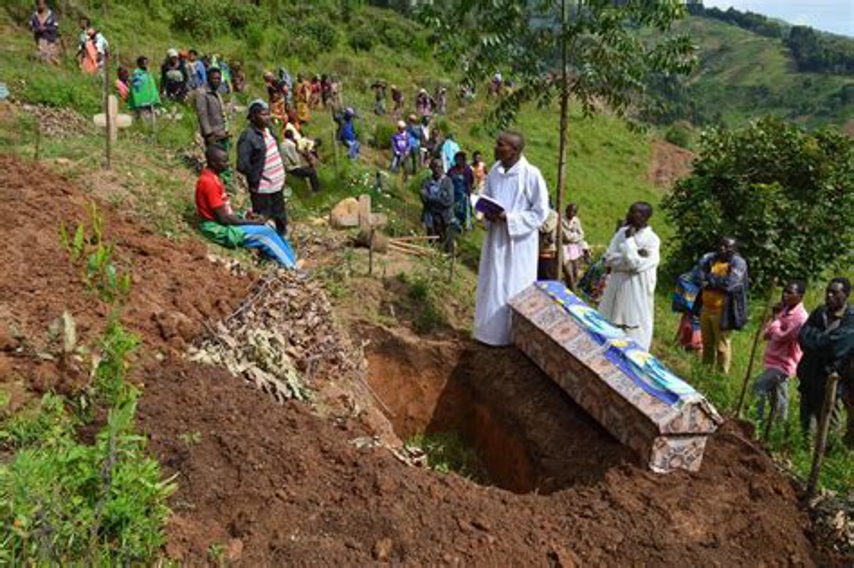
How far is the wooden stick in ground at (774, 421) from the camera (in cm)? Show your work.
Opposite edges: (774, 400), (765, 442)
Actual span: about 31.4 cm
Span in pixels = sqrt((774 - 765)^2 + (442 - 400)^2) = 43 px
Focal length: about 710 px
Distance from the camera = focal length * actual span / span in pixels = 710 * 31.4 / 43 = 518.5 cm
